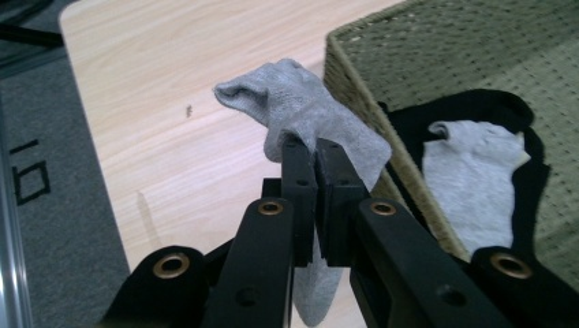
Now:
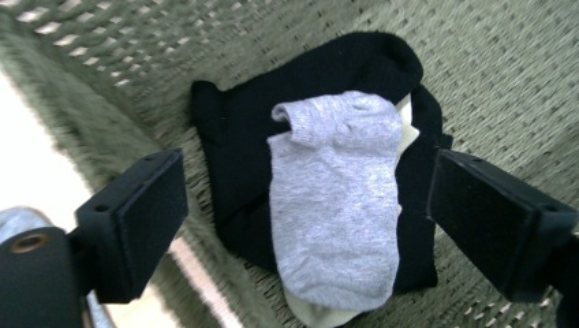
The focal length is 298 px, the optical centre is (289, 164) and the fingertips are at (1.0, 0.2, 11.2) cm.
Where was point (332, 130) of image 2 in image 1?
[473, 142]
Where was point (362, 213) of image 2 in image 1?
[487, 201]
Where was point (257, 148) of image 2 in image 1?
[414, 148]
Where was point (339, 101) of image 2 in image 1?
[478, 125]
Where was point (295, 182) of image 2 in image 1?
[443, 172]
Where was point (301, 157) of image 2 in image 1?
[446, 158]
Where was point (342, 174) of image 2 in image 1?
[476, 171]
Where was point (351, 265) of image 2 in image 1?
[476, 235]
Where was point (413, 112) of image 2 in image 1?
[525, 144]
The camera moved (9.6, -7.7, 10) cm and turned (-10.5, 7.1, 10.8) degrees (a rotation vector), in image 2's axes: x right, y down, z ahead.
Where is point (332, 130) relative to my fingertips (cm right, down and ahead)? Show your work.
Match in image 1: (473, 142)
Lens distortion: small
Corrected for the turn = (473, 142) rotated by (10.5, -7.1, -10.8) degrees = (420, 59)
Shift in x = 420 − 332 = 88 px
Pixels from centre = 420 − 289 = 131 px
Depth = (focal length × move right − pixels from centre × move ahead) / shift = (298 × 9.6 − 131 × 10) / 88 = (2860.8 − 1310) / 88 = 1550.8 / 88 = 17.6 cm
Right of the camera = (x − centre x) × depth / focal length = (332 − 289) × 17.6 / 298 = 2.5 cm
Down from the camera = (y − centre y) × depth / focal length = (130 − 164) × 17.6 / 298 = -2.0 cm
From the fingertips = (right, down, depth) − fingertips = (2.5, -2.0, 17.6) − (1.0, 0.2, 11.2) = (1.5, -2.2, 6.4) cm
Between the fingers? no
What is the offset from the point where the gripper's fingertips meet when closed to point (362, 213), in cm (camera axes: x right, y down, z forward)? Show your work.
Match in image 1: (487, 201)
Lens distortion: small
Corrected for the turn = (487, 201) rotated by (10.5, -7.1, -10.8) degrees = (437, 114)
Shift in y = 114 − 213 = -99 px
Pixels from centre = 114 − 164 = -50 px
Depth = (focal length × move down − pixels from centre × move ahead) / shift = (298 × (-7.7) − (-50) × 10) / (-99) = (-2294.6 − (-500)) / (-99) = -1794.6 / (-99) = 18.1 cm
Right of the camera = (x − centre x) × depth / focal length = (362 − 289) × 18.1 / 298 = 4.4 cm
Down from the camera = (y − centre y) × depth / focal length = (213 − 164) × 18.1 / 298 = 3.0 cm
From the fingertips = (right, down, depth) − fingertips = (4.4, 3.0, 18.1) − (1.0, 0.2, 11.2) = (3.4, 2.8, 6.9) cm
Between the fingers? no
